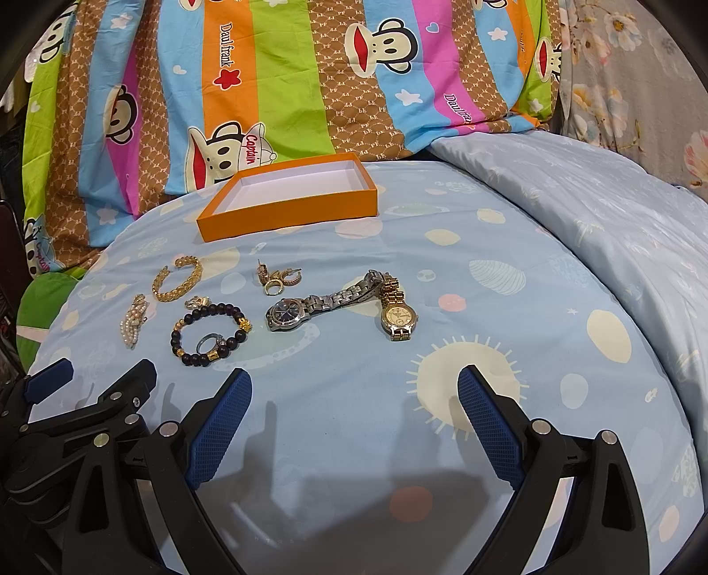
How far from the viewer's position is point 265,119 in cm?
49.0

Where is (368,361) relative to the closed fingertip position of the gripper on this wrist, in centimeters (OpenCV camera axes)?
(0.7, 0.1, 3.0)

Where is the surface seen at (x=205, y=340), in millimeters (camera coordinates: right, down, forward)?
(-111, 32, 179)

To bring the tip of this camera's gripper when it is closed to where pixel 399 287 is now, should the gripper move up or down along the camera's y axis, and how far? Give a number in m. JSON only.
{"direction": "up", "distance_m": 0.044}

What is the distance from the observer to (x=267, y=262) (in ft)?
0.793

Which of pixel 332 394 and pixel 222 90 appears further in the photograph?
pixel 222 90

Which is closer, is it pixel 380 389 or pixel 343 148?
pixel 380 389

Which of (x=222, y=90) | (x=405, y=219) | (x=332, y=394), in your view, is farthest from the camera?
(x=222, y=90)

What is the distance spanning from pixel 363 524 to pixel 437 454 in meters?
0.049

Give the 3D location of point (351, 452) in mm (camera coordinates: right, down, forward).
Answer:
(-2, 76, 119)

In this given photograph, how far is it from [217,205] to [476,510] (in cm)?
40.8

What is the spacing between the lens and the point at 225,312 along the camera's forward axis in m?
0.198

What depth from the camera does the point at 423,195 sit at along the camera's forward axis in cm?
33.7

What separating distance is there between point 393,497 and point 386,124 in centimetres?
62.1

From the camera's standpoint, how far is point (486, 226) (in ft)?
0.881

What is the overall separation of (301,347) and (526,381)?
0.463 feet

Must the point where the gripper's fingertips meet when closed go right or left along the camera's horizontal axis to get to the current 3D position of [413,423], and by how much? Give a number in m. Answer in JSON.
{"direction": "right", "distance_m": 0.029}

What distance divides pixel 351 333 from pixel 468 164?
0.375 m

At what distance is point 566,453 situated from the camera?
2.06 inches

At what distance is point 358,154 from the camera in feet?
1.644

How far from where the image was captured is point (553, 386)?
12.8cm

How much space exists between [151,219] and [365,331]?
1.504ft

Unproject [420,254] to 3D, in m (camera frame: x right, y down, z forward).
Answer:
(0.057, -0.038, 0.234)

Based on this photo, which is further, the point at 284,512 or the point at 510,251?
the point at 510,251

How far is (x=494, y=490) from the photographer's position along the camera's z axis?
95 millimetres

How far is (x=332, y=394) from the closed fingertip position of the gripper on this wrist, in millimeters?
26

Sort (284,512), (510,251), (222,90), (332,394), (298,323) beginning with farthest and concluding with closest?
(222,90), (510,251), (298,323), (332,394), (284,512)
